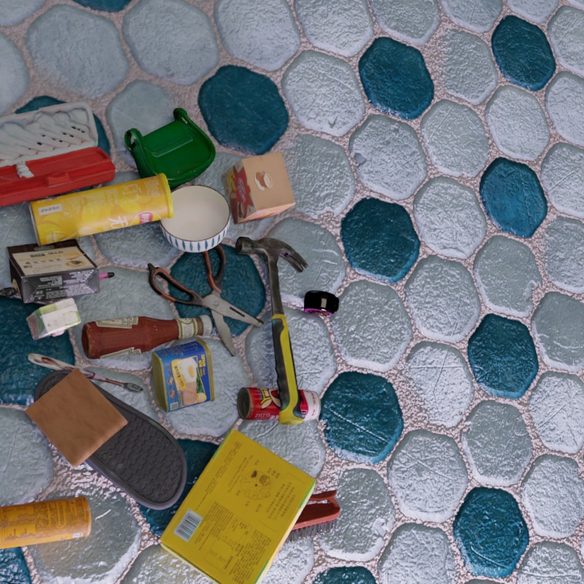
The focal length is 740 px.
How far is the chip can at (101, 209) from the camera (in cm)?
114.2
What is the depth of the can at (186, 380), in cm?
117.3
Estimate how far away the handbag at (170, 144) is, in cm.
122.8
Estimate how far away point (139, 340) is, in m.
1.142
